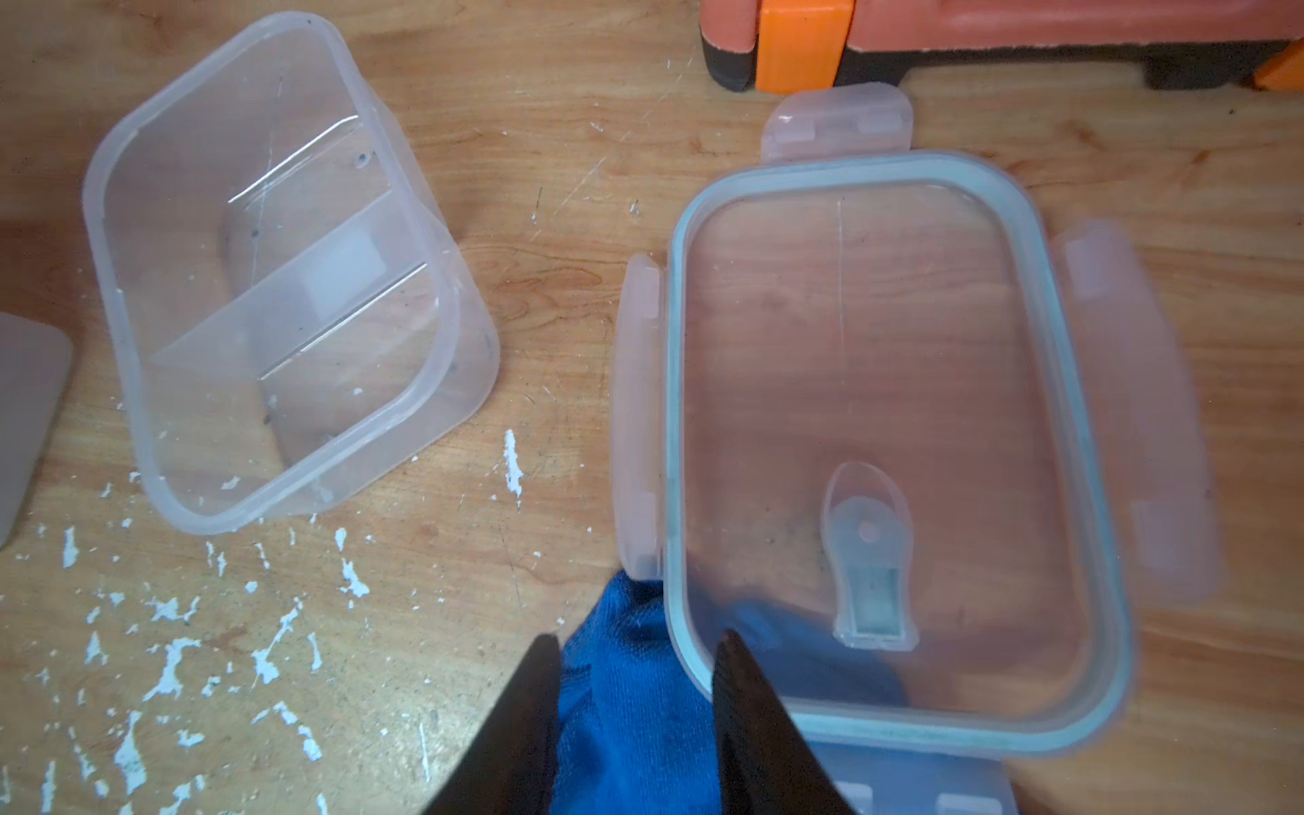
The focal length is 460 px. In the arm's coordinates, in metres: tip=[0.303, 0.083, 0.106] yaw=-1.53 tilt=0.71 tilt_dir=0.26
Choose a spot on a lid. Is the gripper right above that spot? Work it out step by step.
Lid: pixel (883, 352)
Going straight down, the gripper lands at: (677, 597)
Error right in the image: about 0.085 m
Error up in the image: about 0.089 m
Image right, in the arm's axes = (cos(yaw), sin(yaw)) = (cos(-1.53), sin(-1.53)) = (0.041, -0.999)
Image up, in the arm's axes = (-sin(yaw), cos(yaw)) = (0.999, 0.041)
Move = error right * image right + error up * image up = 0.085 * (0.041, -0.999) + 0.089 * (0.999, 0.041) = (0.092, -0.081) m
Goal = tip + move = (0.303, 0.083) + (0.092, -0.081) = (0.395, 0.002) m
Distance to move = sqrt(0.092^2 + (-0.081)^2) = 0.123 m
Lined up (within 0.02 m)? 0.123 >= 0.02, so no
